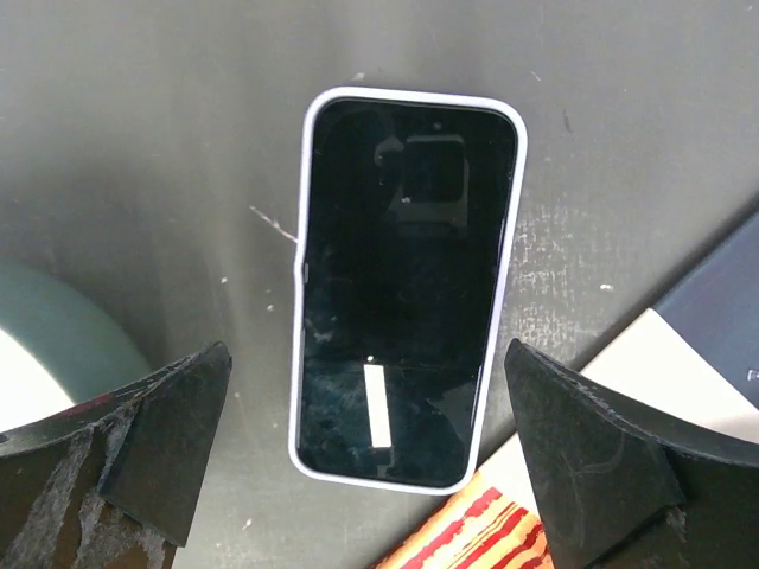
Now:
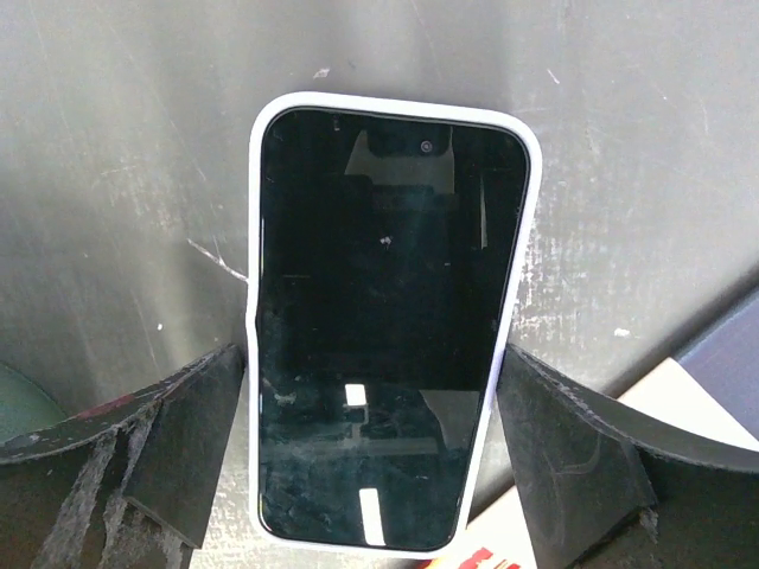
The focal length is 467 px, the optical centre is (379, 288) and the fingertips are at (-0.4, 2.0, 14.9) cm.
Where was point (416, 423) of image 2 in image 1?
[432, 361]
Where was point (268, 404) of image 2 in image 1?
[309, 342]
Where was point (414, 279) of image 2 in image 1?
[428, 233]
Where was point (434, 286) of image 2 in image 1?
[444, 239]
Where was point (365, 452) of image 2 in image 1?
[389, 388]
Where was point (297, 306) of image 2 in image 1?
[335, 256]
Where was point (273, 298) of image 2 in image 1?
[317, 250]
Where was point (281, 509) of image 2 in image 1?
[316, 442]
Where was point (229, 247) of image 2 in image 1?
[283, 212]
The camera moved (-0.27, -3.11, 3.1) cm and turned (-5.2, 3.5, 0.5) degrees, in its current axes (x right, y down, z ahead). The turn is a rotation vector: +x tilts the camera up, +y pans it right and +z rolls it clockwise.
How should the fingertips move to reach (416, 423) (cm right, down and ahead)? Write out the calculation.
Match in image 1: (432, 361)
Lens distortion: small
Without the rotation = (432, 361) rotated by (5.2, -3.5, -0.5) degrees = (403, 317)
Parallax in y = 317 - 423 = -106 px
Pixels from centre = 317 - 288 = 29 px
Depth = (focal length · move down - pixels from centre · move ahead) / parallax = (467 · (-3.11) - 29 · 3.1) / (-106) = (-1452.37 - 89.9) / (-106) = -1542.27 / (-106) = 14.5 cm
Right of the camera = (x - centre x) · depth / focal length = (416 - 379) · 14.5 / 467 = 1.1 cm
Down from the camera = (y - centre y) · depth / focal length = (423 - 288) · 14.5 / 467 = 4.2 cm
Offset = (right, down, depth) - fingertips = (1.1, 4.2, 14.5) - (-0.4, 2.0, 14.9) = (1.5, 2.2, -0.4) cm
Is that point where the fingertips would close? maybe
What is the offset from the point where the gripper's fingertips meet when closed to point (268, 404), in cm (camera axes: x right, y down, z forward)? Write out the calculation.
Match in image 1: (309, 342)
Lens distortion: small
Without the rotation = (309, 342) rotated by (5.2, -3.5, -0.5) degrees = (280, 300)
Parallax in y = 300 - 404 = -104 px
Pixels from centre = 300 - 288 = 12 px
Depth = (focal length · move down - pixels from centre · move ahead) / parallax = (467 · (-3.11) - 12 · 3.1) / (-104) = (-1452.37 - 37.2) / (-104) = -1489.57 / (-104) = 14.3 cm
Right of the camera = (x - centre x) · depth / focal length = (268 - 379) · 14.3 / 467 = -3.4 cm
Down from the camera = (y - centre y) · depth / focal length = (404 - 288) · 14.3 / 467 = 3.6 cm
Offset = (right, down, depth) - fingertips = (-3.4, 3.6, 14.3) - (-0.4, 2.0, 14.9) = (-3.0, 1.6, -0.6) cm
Is that point where the fingertips would close? maybe
